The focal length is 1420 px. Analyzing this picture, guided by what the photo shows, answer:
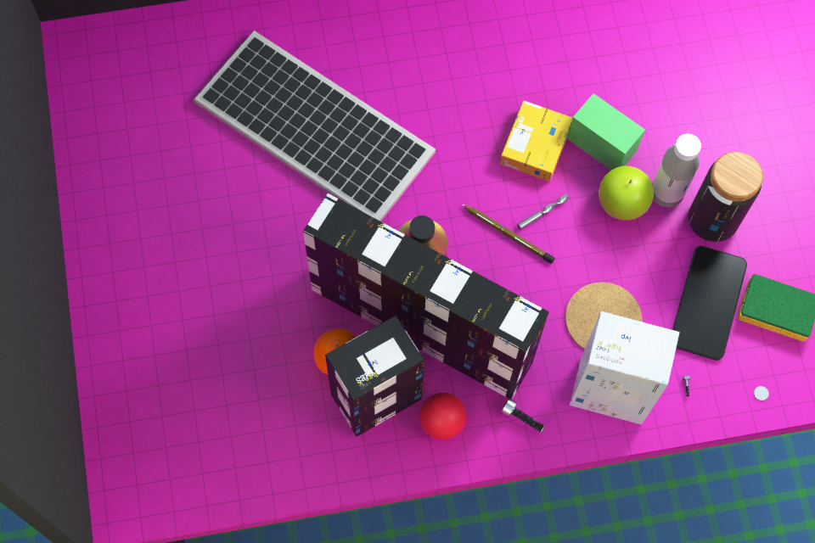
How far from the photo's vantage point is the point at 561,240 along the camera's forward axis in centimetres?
181.8

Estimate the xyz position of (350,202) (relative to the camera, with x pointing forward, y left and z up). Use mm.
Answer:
(1819, 74, 89)

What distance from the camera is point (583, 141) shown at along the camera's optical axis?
6.046 ft

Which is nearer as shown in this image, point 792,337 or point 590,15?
point 792,337

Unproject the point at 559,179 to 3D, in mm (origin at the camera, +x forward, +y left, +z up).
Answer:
(1849, -198, 120)

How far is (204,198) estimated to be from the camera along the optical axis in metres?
1.834

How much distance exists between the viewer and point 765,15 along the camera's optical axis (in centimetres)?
193.9

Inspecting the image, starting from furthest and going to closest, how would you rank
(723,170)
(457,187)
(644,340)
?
(457,187), (723,170), (644,340)

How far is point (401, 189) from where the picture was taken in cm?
182.6

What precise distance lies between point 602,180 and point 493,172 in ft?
0.471

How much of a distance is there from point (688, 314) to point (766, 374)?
0.121 metres

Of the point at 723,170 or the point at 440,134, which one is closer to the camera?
the point at 723,170

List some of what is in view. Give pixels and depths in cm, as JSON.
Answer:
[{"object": "keyboard", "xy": [314, 126], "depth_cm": 185.3}, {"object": "block", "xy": [605, 133], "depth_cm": 180.2}]

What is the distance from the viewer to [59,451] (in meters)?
1.558

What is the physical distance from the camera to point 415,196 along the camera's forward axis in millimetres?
1838

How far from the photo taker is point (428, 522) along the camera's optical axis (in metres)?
2.633

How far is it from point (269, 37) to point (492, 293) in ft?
1.829

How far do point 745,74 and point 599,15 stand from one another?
21.2cm
